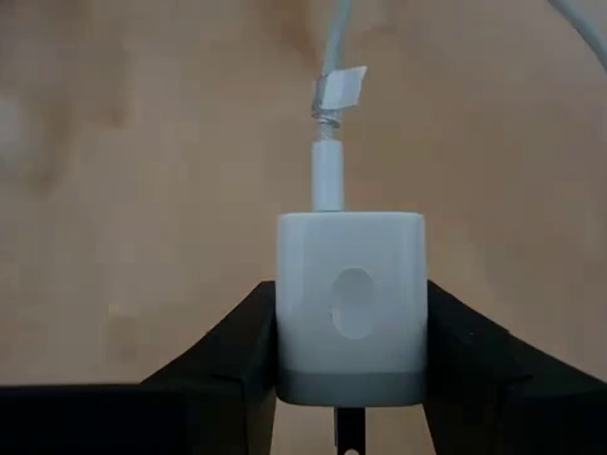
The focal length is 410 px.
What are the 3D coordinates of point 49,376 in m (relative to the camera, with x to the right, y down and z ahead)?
(-0.122, 0.071, 0.194)

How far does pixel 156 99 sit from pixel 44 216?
98 mm

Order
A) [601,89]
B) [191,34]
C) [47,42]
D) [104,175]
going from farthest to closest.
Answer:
[47,42] → [191,34] → [104,175] → [601,89]

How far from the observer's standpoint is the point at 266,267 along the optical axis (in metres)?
0.190

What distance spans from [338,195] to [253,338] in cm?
3.9

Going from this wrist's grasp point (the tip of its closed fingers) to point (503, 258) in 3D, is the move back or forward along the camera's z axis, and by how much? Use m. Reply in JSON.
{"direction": "forward", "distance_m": 0.055}

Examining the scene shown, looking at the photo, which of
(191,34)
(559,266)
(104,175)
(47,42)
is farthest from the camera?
(47,42)

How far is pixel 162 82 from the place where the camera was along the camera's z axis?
26.7 centimetres

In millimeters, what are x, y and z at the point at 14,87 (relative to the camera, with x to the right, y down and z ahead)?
(-220, -106, 309)

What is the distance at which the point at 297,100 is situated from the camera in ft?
0.754

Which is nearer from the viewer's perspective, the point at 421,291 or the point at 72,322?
the point at 421,291

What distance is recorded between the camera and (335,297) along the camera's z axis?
8.4 cm

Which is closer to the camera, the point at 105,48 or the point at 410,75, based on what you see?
the point at 410,75

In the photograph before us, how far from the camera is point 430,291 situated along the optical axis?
9.6cm

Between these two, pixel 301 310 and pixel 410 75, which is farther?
pixel 410 75

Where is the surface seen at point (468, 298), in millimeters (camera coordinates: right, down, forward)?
(65, 28, 161)

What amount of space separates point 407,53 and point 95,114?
20.2 cm

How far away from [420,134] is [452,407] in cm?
15.1

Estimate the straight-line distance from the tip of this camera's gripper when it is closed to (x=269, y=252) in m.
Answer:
0.088

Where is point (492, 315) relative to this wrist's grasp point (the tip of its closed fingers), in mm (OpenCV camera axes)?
(62, 15, 47)

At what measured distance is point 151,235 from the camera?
0.215m

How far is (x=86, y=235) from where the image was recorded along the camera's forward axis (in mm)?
227

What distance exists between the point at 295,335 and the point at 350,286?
0.015m

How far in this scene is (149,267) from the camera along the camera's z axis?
207 mm

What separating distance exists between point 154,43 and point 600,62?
0.268 m

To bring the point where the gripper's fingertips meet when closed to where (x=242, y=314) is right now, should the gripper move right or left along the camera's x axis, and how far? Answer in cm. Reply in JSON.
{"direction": "left", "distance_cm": 2.4}

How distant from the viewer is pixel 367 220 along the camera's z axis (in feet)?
0.285
